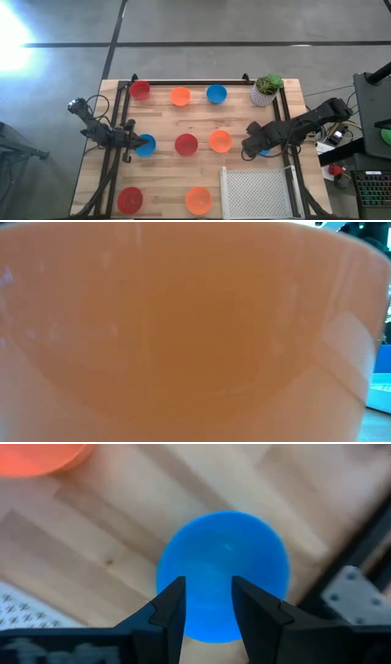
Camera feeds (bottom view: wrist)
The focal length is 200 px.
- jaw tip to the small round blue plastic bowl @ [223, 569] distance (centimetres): 11.1
